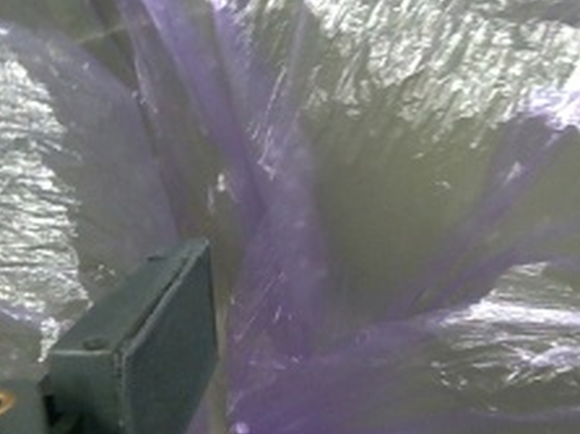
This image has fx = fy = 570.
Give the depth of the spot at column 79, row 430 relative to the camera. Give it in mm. 67 millimetres
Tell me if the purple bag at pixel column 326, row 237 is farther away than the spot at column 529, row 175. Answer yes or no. yes
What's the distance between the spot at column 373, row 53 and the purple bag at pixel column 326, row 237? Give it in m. 0.053 metres
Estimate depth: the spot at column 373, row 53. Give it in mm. 131 millimetres
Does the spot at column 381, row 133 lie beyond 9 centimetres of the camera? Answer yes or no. yes
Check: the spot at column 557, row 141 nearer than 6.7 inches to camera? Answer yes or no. yes
